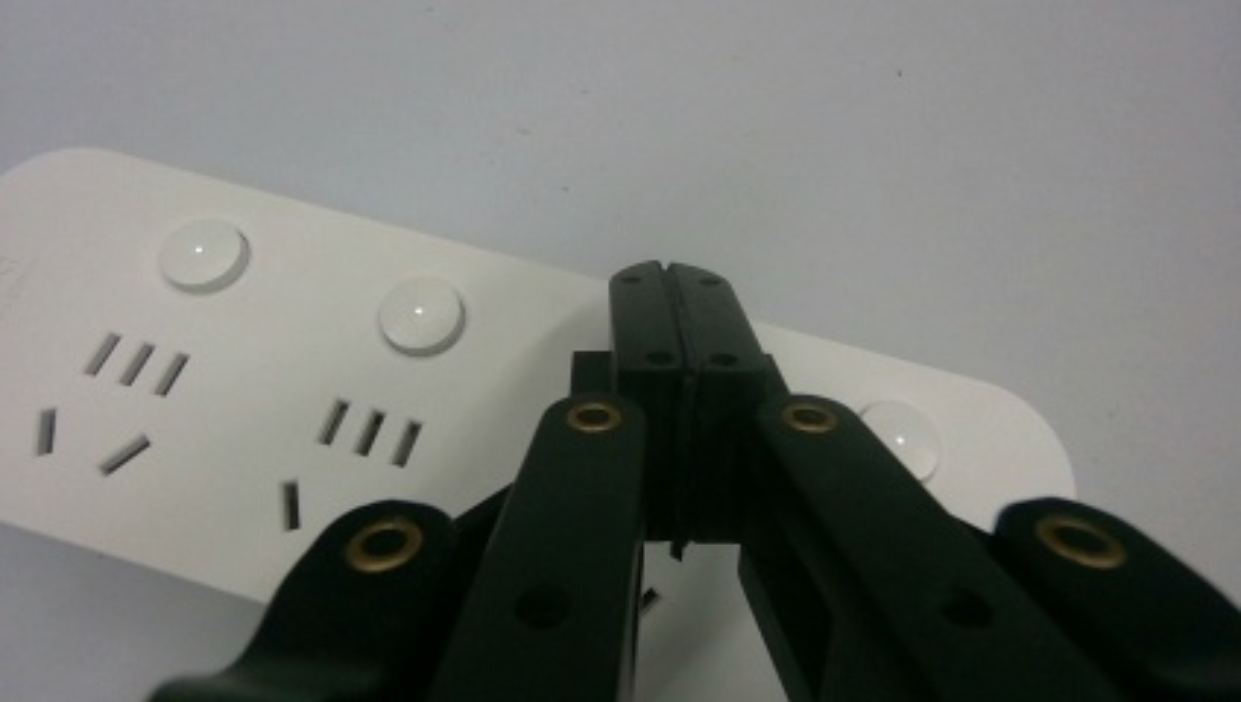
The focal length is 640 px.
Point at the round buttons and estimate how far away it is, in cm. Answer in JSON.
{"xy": [425, 311], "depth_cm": 11.2}
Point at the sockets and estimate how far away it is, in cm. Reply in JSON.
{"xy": [139, 396], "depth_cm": 10.4}
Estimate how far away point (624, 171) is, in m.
0.17
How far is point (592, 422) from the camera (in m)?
0.08
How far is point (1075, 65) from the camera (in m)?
0.20
